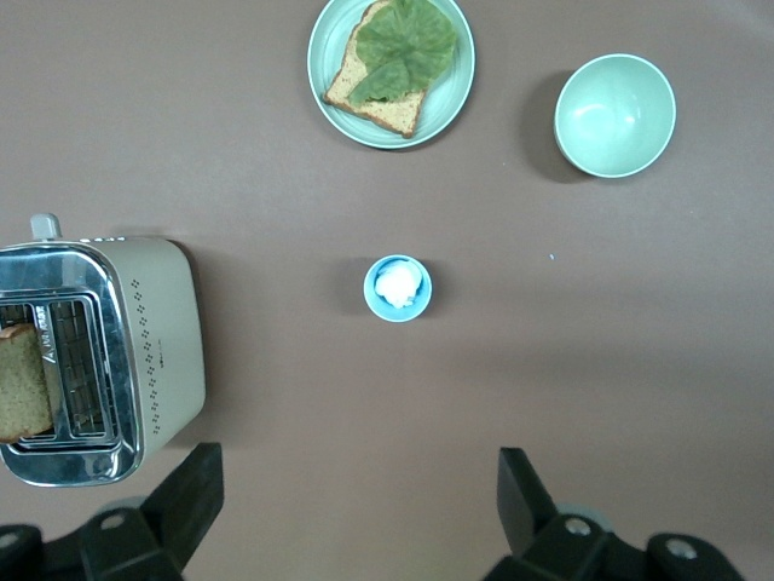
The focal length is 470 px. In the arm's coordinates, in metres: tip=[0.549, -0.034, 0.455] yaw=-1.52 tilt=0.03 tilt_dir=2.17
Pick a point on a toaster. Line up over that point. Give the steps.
Toaster: at (109, 303)
Where the gripper would land: (392, 314)
Error right in the picture ≈ -0.271 m
Error up in the picture ≈ 0.030 m
Picture right, in the arm's axes = (cos(yaw), sin(yaw)) = (cos(-1.52), sin(-1.52)) = (0.051, -0.999)
Picture up, in the arm's axes = (-sin(yaw), cos(yaw)) = (0.999, 0.051)
Move = error right * picture right + error up * picture up = -0.271 * (0.051, -0.999) + 0.030 * (0.999, 0.051) = (0.016, 0.272) m
Goal = tip + move = (0.549, -0.034) + (0.016, 0.272) = (0.565, 0.238) m
Length of the move = sqrt(0.016^2 + 0.272^2) = 0.272 m
Lined up before moving (within 0.02 m)? 0.272 >= 0.02, so no
